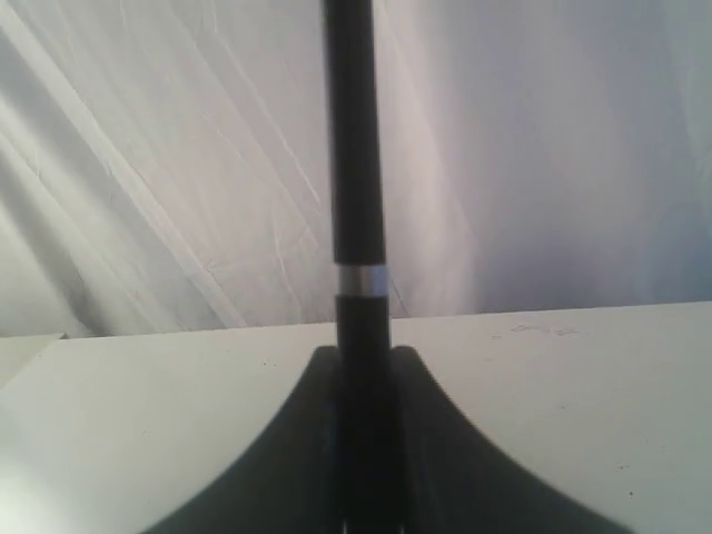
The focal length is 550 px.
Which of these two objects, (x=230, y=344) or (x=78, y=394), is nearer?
(x=230, y=344)

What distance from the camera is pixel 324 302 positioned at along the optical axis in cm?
91.1

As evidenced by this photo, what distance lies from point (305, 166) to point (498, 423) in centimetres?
41.3

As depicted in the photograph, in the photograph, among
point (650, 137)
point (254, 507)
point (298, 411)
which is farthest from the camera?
point (650, 137)

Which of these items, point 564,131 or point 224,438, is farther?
point 224,438

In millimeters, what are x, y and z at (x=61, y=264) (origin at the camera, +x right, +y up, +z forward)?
(-637, -45, 1200)

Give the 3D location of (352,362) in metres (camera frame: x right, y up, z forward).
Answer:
(-0.001, -0.022, 0.102)

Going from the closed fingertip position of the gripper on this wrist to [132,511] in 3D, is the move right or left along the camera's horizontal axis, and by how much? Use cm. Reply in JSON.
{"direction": "left", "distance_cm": 25.6}

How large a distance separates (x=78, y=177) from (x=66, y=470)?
1.629 ft

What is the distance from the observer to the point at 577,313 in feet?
1.97

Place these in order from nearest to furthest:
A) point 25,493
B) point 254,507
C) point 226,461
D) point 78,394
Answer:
point 254,507, point 226,461, point 25,493, point 78,394

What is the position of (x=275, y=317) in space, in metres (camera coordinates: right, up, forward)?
(-0.145, -0.135, 0.996)

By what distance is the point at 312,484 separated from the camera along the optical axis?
73mm

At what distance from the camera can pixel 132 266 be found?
1090 millimetres

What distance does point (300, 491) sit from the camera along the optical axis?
0.07 meters

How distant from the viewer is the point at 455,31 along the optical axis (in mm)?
554

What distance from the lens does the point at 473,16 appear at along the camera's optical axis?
1.768 ft

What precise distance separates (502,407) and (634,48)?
355 millimetres

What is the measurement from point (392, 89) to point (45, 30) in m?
0.54

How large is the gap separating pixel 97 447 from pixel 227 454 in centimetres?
24.9

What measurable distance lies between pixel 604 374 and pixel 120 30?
0.72 m

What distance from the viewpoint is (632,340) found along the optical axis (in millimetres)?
539

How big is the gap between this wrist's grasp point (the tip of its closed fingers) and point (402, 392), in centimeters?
2.2

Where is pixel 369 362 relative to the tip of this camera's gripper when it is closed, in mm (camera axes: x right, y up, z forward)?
(1, 12, -19)

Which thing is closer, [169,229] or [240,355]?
[240,355]

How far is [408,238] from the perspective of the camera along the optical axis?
745 mm

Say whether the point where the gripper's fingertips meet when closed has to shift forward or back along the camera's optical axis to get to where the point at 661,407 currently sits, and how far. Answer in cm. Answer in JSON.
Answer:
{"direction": "forward", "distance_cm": 34.6}
